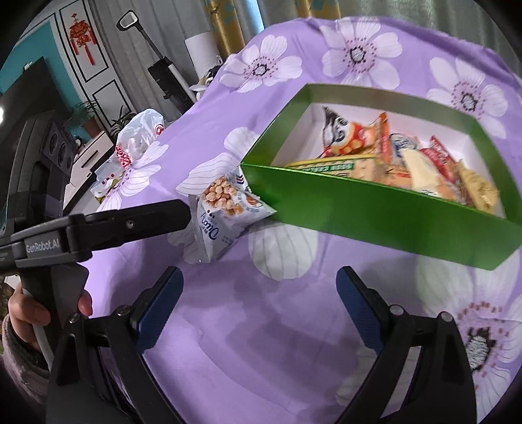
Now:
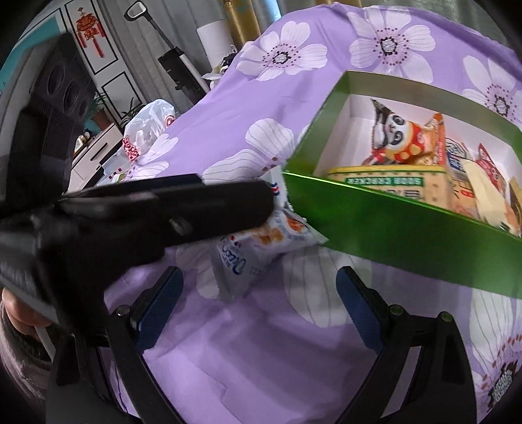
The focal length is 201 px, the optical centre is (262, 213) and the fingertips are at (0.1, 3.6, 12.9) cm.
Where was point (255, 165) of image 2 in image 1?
[230, 164]
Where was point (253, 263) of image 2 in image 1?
[224, 232]
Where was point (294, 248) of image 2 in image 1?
[252, 218]
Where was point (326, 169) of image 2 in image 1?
[284, 163]
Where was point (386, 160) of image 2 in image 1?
[332, 154]
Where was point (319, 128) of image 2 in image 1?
[274, 131]
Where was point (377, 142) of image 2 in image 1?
[328, 141]
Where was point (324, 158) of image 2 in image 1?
[280, 154]
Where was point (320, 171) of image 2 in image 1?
[277, 165]
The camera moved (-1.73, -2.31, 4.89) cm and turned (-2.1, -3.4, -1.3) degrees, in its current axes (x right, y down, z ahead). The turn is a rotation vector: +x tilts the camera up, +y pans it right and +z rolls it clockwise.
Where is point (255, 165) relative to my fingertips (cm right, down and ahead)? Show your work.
In image 1: (230, 164)
Lens distortion: small
Without the rotation = (230, 164) rotated by (2.1, 3.4, 1.3) degrees = (243, 156)
Disparity in x = 243 - 255 = -12 px
Pixels from centre = 243 - 262 = -19 px
Depth = (focal length * move right - pixels from centre * move ahead) / disparity = (201 * (-1.73) - (-19) * 4.89) / (-12) = (-347.73 - (-92.91)) / (-12) = -254.82 / (-12) = 21.2 cm
Right of the camera = (x - centre x) * depth / focal length = (255 - 262) * 21.2 / 201 = -0.7 cm
Down from the camera = (y - centre y) * depth / focal length = (165 - 213) * 21.2 / 201 = -5.1 cm
From the fingertips = (right, down, depth) - fingertips = (-0.7, -5.1, 21.2) - (0.1, 3.6, 12.9) = (-0.8, -8.7, 8.3) cm
Between the fingers? no
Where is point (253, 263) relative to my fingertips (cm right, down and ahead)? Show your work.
In image 1: (224, 232)
Lens distortion: small
Without the rotation = (224, 232) rotated by (2.1, 3.4, 1.3) degrees = (236, 224)
Disparity in y = 224 - 263 = -39 px
Pixels from centre = 224 - 213 = 11 px
Depth = (focal length * move down - pixels from centre * move ahead) / disparity = (201 * (-2.31) - 11 * 4.89) / (-39) = (-464.31 - 53.79) / (-39) = -518.1 / (-39) = 13.3 cm
Right of the camera = (x - centre x) * depth / focal length = (253 - 262) * 13.3 / 201 = -0.6 cm
Down from the camera = (y - centre y) * depth / focal length = (263 - 213) * 13.3 / 201 = 3.3 cm
From the fingertips = (right, down, depth) - fingertips = (-0.6, 3.3, 13.3) - (0.1, 3.6, 12.9) = (-0.7, -0.3, 0.4) cm
Between the fingers? yes
